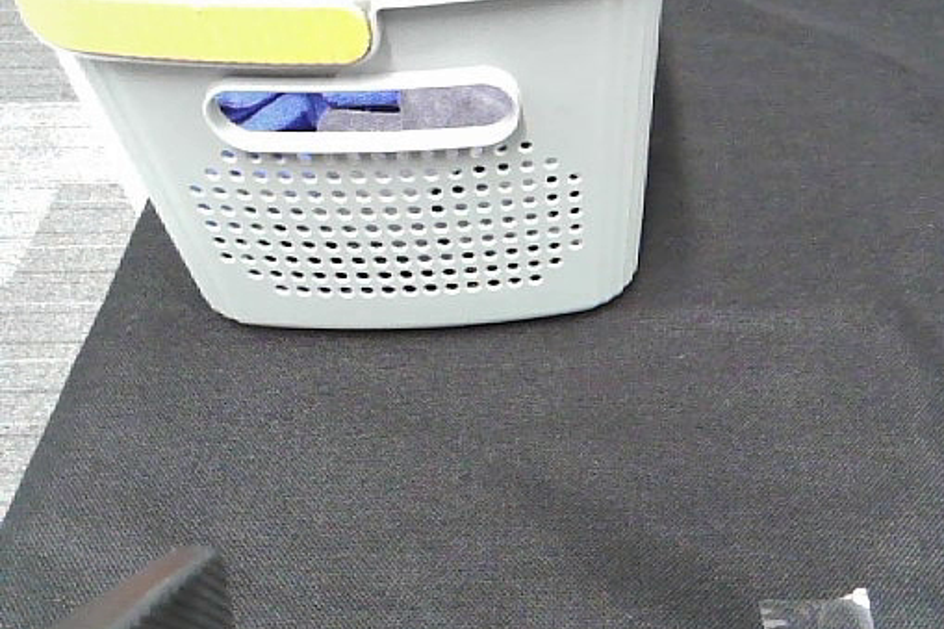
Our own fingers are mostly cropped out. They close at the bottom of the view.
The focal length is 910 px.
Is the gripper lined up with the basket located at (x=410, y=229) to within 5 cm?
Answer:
No.
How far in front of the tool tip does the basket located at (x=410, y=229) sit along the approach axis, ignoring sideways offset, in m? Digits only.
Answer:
0.307
